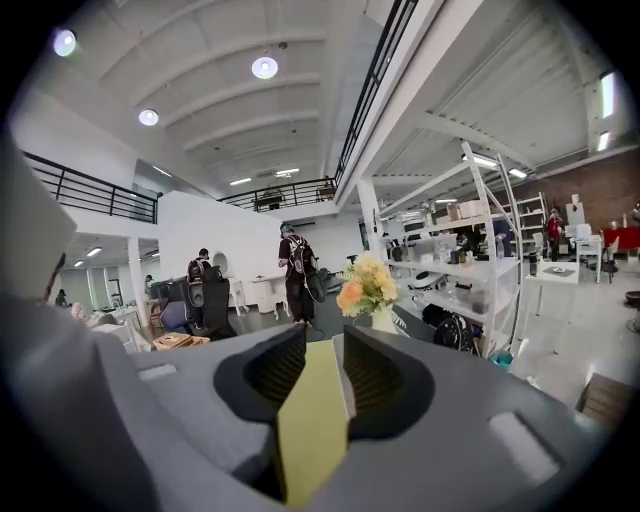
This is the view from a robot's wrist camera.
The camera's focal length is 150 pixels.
more distant of the spot at column 206, row 209 / the spot at column 228, row 168	spot at column 228, row 168
more distant of the spot at column 267, row 226 / the spot at column 358, row 151	spot at column 267, row 226
more distant of the spot at column 376, row 295 / the spot at column 334, row 312	spot at column 334, row 312
camera range to the spot at column 377, row 234 (metres)	2.6
direct distance the spot at column 206, row 209–the spot at column 267, row 226 (metres)	1.7
